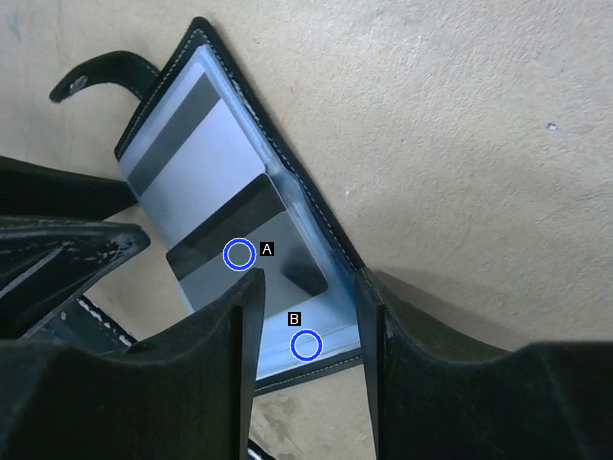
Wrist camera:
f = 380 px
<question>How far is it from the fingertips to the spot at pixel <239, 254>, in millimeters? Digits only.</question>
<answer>43</answer>
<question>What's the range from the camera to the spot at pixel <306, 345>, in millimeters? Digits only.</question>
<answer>173</answer>
